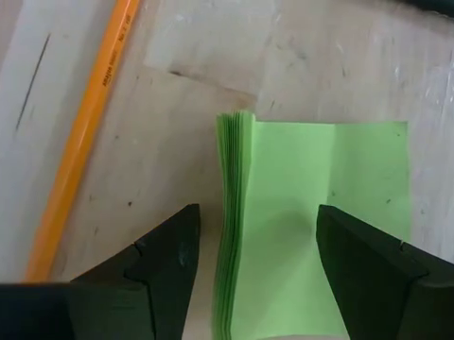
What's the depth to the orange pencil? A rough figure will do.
102 millimeters
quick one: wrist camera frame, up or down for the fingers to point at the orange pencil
up
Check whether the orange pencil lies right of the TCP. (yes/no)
no
